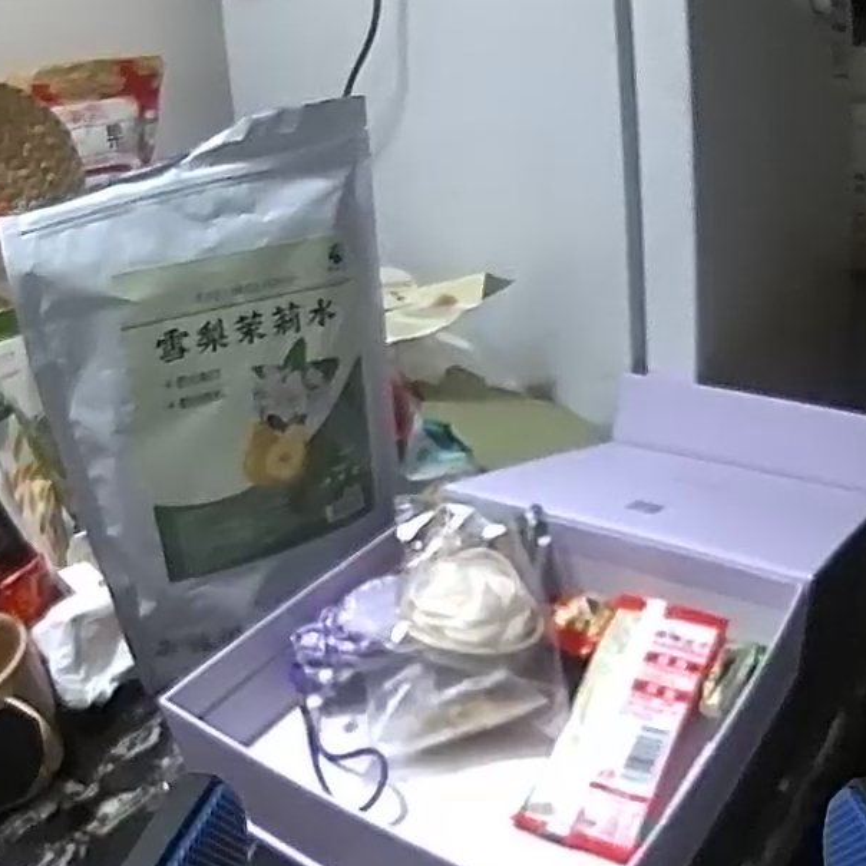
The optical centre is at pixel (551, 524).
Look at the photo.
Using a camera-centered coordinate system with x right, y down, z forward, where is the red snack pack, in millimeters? (42, 83, 381)
